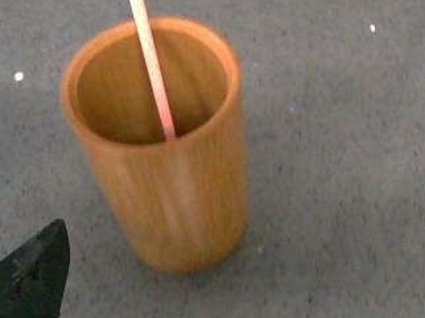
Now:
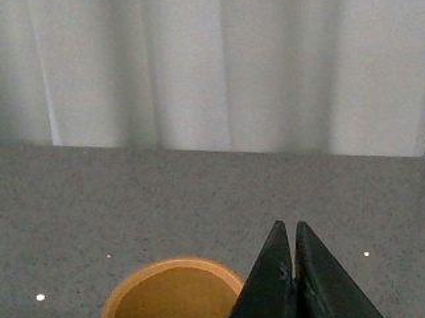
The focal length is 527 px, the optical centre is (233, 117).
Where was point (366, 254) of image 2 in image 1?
[372, 27]
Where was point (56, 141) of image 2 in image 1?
out of view
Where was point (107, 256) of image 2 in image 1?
[88, 33]
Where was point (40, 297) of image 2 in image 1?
[18, 76]
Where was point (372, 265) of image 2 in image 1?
[378, 40]
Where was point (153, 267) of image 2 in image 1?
[119, 29]
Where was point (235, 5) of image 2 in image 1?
out of view
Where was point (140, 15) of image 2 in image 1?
out of view
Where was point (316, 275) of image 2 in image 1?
on the gripper
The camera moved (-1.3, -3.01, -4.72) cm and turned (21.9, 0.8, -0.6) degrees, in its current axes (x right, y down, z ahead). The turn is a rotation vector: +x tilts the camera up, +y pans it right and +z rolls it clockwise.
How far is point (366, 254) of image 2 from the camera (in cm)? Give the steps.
Same point in image 1: (372, 27)
Lens distortion: small
Corrected for the turn = (372, 27) rotated by (-21.9, -0.8, 0.6) degrees = (365, 232)
Parallax in y = 232 - 254 = -22 px
Pixels from centre = 232 - 117 = 115 px
Depth = (focal length * move down - pixels from centre * move ahead) / parallax = (527 * (-3.01) - 115 * (-4.72)) / (-22) = (-1586.27 - (-542.8)) / (-22) = -1043.47 / (-22) = 47.4 cm
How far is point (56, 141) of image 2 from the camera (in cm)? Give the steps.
Same point in image 1: out of view, so can't triangulate
Depth by eye ≈ 65.0 cm
